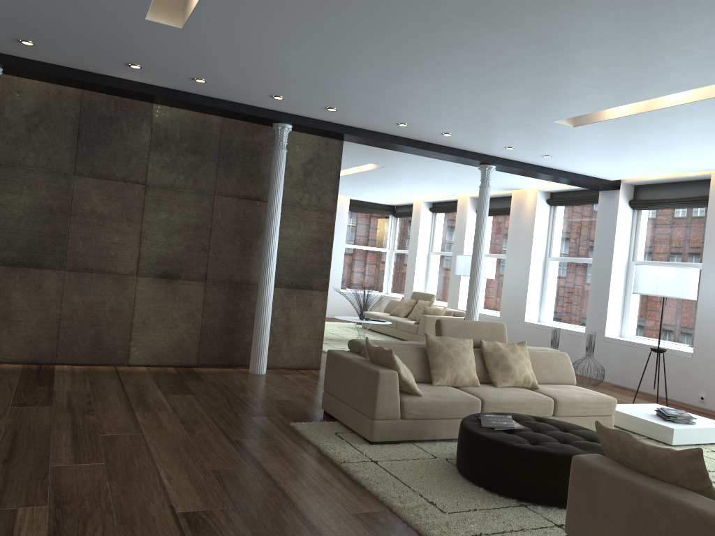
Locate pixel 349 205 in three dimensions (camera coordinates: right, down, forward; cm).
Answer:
(-20, -157, 1551)

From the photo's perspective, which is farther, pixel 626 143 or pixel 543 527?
pixel 626 143

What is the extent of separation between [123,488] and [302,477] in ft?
3.50

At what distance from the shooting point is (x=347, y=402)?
5.08m

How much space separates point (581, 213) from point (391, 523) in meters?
8.28

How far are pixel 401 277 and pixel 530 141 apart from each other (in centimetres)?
869

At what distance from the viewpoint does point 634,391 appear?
8.68m

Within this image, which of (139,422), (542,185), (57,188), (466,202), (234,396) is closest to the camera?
(139,422)

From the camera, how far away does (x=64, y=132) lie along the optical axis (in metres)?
6.42

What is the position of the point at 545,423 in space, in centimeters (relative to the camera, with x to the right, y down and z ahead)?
(136, 113, 448)

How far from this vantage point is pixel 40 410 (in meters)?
4.77

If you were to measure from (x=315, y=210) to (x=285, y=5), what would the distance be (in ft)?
12.4

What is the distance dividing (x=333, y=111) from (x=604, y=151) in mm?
3242

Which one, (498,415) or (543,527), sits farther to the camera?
(498,415)

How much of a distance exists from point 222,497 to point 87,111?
4719mm

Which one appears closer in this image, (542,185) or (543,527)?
(543,527)

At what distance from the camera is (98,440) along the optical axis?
4.20 m

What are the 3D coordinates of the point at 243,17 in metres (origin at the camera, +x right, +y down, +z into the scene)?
(-0.79, -1.74, 4.31)

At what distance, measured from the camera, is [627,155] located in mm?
7389

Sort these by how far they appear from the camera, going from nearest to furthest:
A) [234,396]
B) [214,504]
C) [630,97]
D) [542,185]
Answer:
[214,504] → [630,97] → [234,396] → [542,185]

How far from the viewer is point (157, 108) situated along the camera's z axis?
6.80 meters

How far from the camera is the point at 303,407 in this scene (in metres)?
5.75

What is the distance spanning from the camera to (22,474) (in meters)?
3.49
